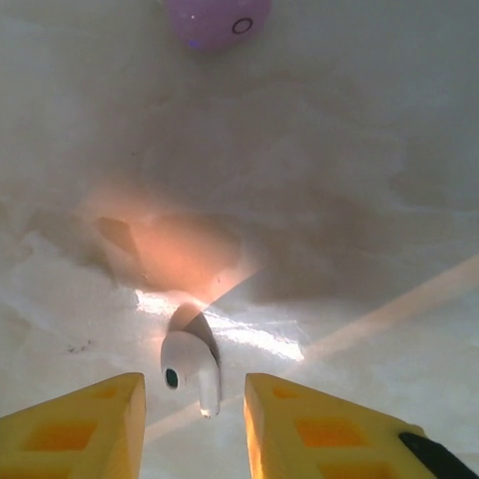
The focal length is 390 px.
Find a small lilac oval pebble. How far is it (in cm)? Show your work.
Pixel: (207, 24)
Endpoints: (172, 24), (262, 24)
Size in pixels = 262 - 172 = 90 px
Actual size ≈ 1.9 cm
Depth = focal length × actual size / size in pixels = 390 × 1.9 / 90 = 8.2 cm
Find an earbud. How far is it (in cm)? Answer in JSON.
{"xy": [187, 356], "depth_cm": 11.0}
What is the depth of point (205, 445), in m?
0.133
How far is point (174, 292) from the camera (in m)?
0.113
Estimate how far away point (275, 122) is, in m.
0.093
